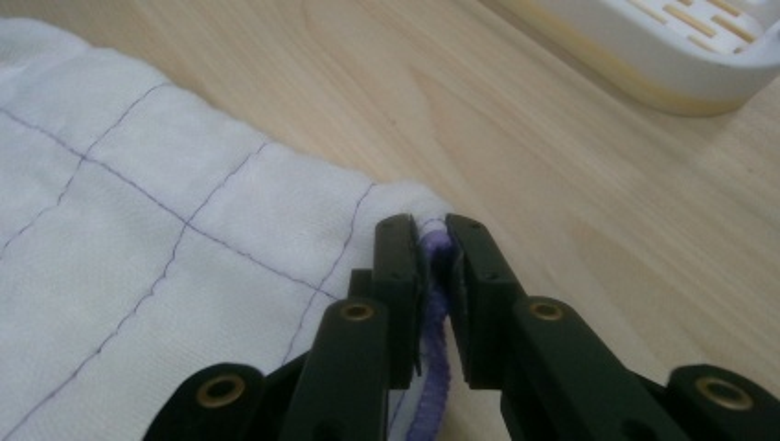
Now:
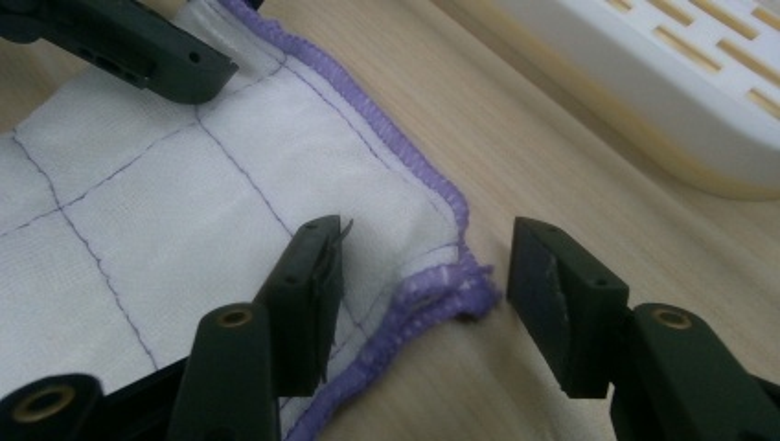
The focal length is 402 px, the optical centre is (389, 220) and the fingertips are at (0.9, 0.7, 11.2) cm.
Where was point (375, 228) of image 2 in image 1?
[401, 101]
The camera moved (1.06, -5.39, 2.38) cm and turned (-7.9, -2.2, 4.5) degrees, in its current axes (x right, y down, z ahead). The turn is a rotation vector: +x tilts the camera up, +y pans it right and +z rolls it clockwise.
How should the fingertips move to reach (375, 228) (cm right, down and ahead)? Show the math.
Match in image 1: (401, 101)
Lens distortion: small
Without the rotation = (401, 101) rotated by (7.9, 2.2, -4.5) degrees = (405, 36)
Shift in y = 36 - 228 = -192 px
Pixels from centre = 36 - 220 = -184 px
Depth = (focal length * move down - pixels from centre * move ahead) / shift = (402 * (-5.39) - (-184) * 2.38) / (-192) = (-2166.78 - (-437.92)) / (-192) = -1728.86 / (-192) = 9.0 cm
Right of the camera = (x - centre x) * depth / focal length = (375 - 389) * 9.0 / 402 = -0.3 cm
Down from the camera = (y - centre y) * depth / focal length = (228 - 220) * 9.0 / 402 = 0.2 cm
From the fingertips = (right, down, depth) - fingertips = (-0.3, 0.2, 9.0) - (0.9, 0.7, 11.2) = (-1.2, -0.5, -2.2) cm
Between the fingers? maybe
